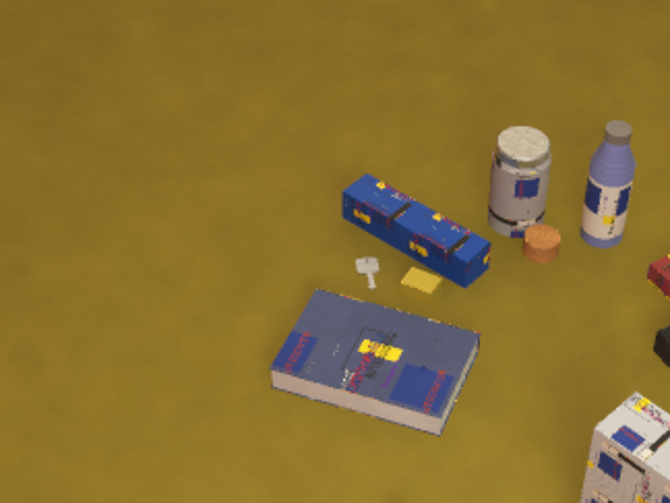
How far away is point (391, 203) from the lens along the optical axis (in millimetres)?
1622

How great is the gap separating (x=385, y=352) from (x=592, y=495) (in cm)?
30.0

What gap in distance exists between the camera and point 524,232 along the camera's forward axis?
162.5 cm

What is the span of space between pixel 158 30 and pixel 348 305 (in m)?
0.631

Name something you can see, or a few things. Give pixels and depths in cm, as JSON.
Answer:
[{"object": "book", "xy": [377, 361], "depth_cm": 145.5}]

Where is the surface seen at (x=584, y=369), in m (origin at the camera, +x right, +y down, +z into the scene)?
(0.274, 0.128, 1.480)

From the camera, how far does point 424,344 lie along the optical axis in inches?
57.92

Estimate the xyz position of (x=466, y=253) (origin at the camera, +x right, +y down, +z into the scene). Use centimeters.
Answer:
(15.0, 0.2, 155.7)

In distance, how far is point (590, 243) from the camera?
63.99 inches

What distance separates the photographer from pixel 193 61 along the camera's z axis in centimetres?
190.9

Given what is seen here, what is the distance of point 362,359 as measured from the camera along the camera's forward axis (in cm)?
145.7

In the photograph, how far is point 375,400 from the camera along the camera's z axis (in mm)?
1419

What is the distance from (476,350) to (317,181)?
34.3 centimetres

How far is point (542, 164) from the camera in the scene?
5.154ft
